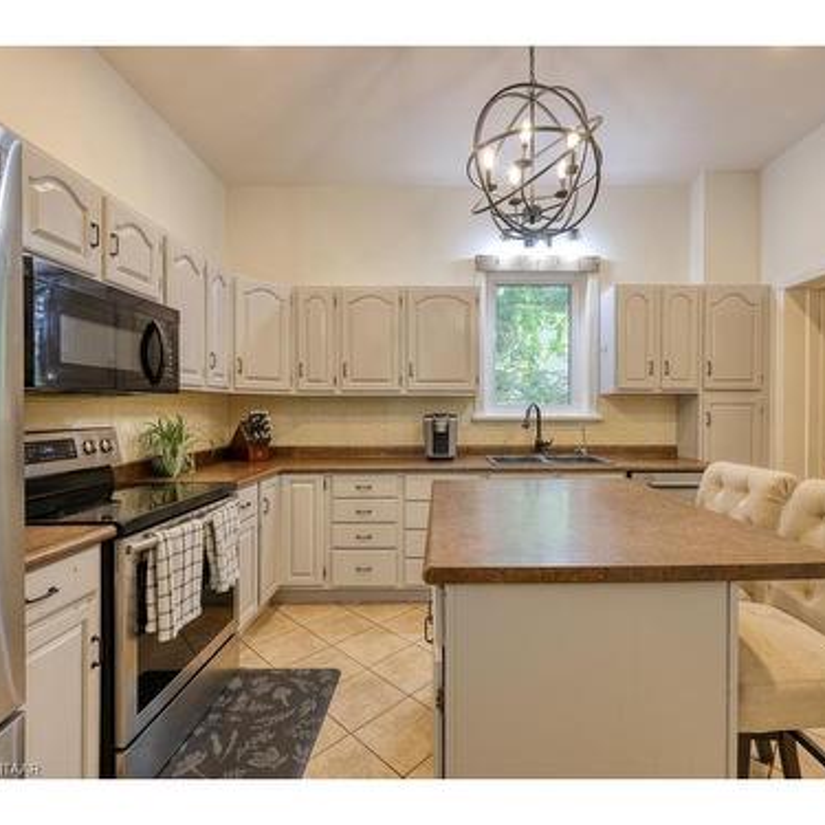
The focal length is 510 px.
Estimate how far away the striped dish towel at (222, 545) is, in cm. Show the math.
Edge pixels: (223, 501), (222, 592)
Physical size ≈ 35.5 cm
Size in the image = √((223 - 222)² + (592 - 501)²) = 91 px
Depth = focal length × physical size / size in the image = 510 × 35.5 / 91 = 199.0 cm
